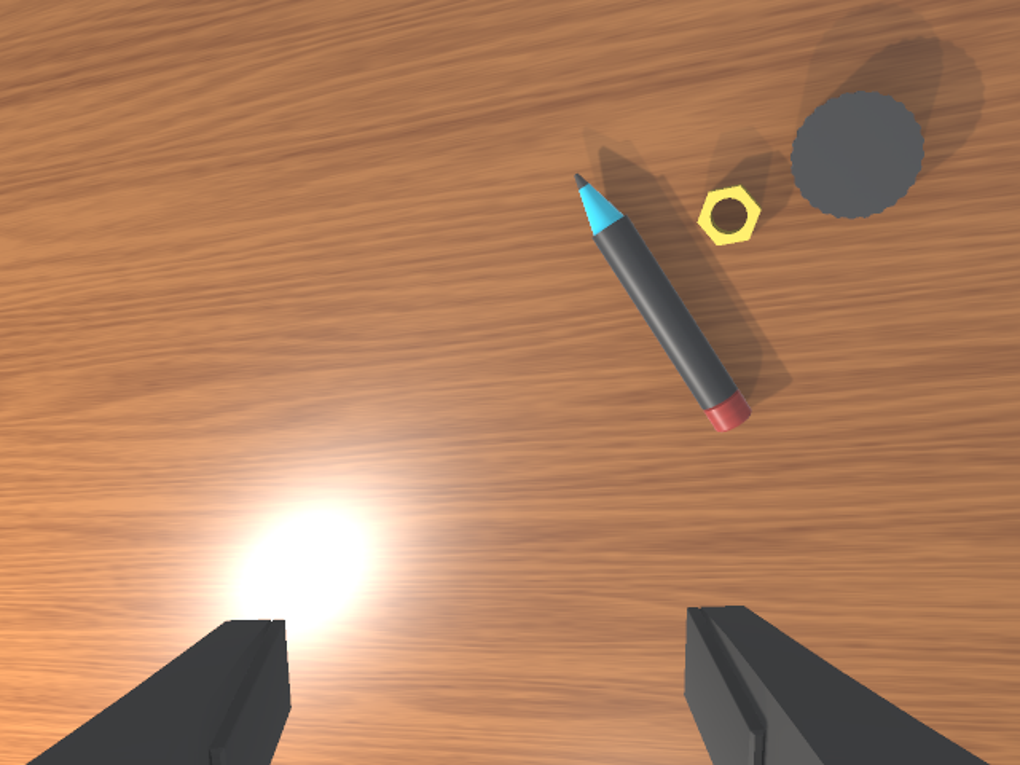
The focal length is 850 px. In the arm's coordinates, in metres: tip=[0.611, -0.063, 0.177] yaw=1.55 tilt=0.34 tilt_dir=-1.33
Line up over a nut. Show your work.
Nut: pixel (724, 235)
Where the gripper would land: (660, 341)
Offset right in the picture ≈ 0.022 m
Offset up in the picture ≈ 0.043 m
Picture right, in the arm's axes = (cos(yaw), sin(yaw)) = (cos(1.55), sin(1.55)) = (0.021, 1.000)
Picture up, in the arm's axes = (-sin(yaw), cos(yaw)) = (-1.000, 0.021)
Move = offset right × picture right + offset up × picture up = 0.022 × (0.021, 1.000) + 0.043 × (-1.000, 0.021) = (-0.043, 0.023) m
Target = tip + move = (0.611, -0.063) + (-0.043, 0.023) = (0.568, -0.040) m
Length of the move = √((-0.043)² + 0.023²) = 0.049 m
Lined up before the move (within 0.02 m)? 0.049 ≥ 0.02, so no
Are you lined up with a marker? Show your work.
Marker: pixel (663, 311)
Where the gripper would land: (660, 341)
Offset right in the picture ≈ 0.002 m
Offset up in the picture ≈ 0.016 m
Picture right, in the arm's axes = (cos(yaw), sin(yaw)) = (cos(1.55), sin(1.55)) = (0.021, 1.000)
Picture up, in the arm's axes = (-sin(yaw), cos(yaw)) = (-1.000, 0.021)
Move = offset right × picture right + offset up × picture up = 0.002 × (0.021, 1.000) + 0.016 × (-1.000, 0.021) = (-0.016, 0.002) m
Target = tip + move = (0.611, -0.063) + (-0.016, 0.002) = (0.595, -0.061) m
Length of the move = √((-0.016)² + 0.002²) = 0.016 m
Lined up (within 0.02 m)? 0.016 < 0.02, so yes
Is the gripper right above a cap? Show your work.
Cap: pixel (856, 155)
Where the gripper would land: (660, 341)
Offset right in the picture ≈ 0.063 m
Offset up in the picture ≈ 0.071 m
Picture right, in the arm's axes = (cos(yaw), sin(yaw)) = (cos(1.55), sin(1.55)) = (0.021, 1.000)
Picture up, in the arm's axes = (-sin(yaw), cos(yaw)) = (-1.000, 0.021)
Move = offset right × picture right + offset up × picture up = 0.063 × (0.021, 1.000) + 0.071 × (-1.000, 0.021) = (-0.070, 0.064) m
Target = tip + move = (0.611, -0.063) + (-0.070, 0.064) = (0.541, 0.001) m
Length of the move = √((-0.070)² + 0.064²) = 0.095 m
Lined up (within 0.02 m)? 0.095 ≥ 0.02, so no
